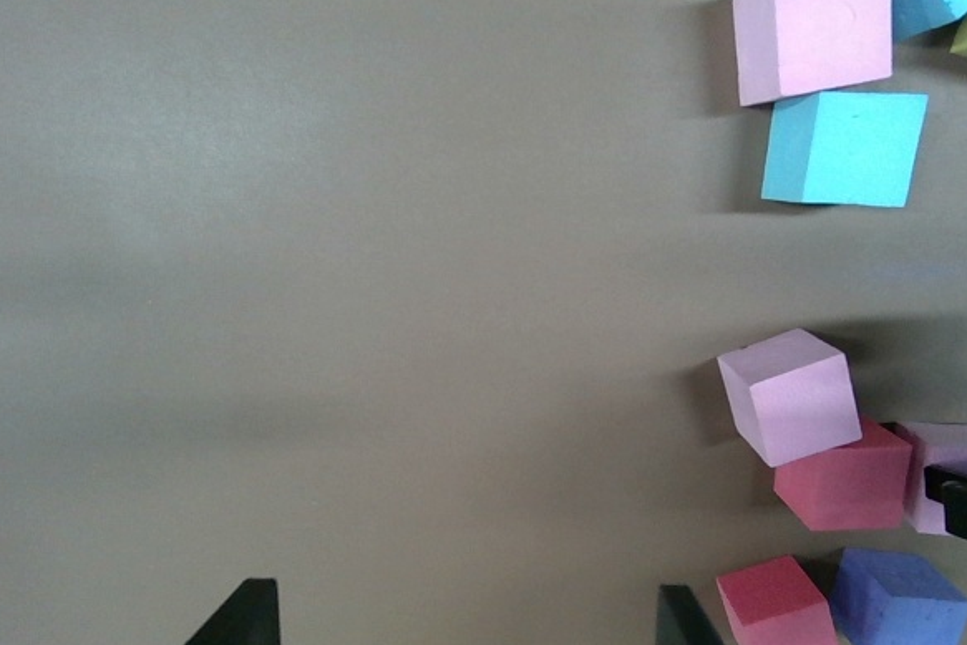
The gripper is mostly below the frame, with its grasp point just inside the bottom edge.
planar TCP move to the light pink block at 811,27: right: 168mm; up: 228mm
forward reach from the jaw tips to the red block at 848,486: 244mm
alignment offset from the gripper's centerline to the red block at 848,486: right: 228mm; down: 32mm
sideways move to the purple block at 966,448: right: 285mm
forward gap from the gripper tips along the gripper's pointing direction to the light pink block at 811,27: 190mm
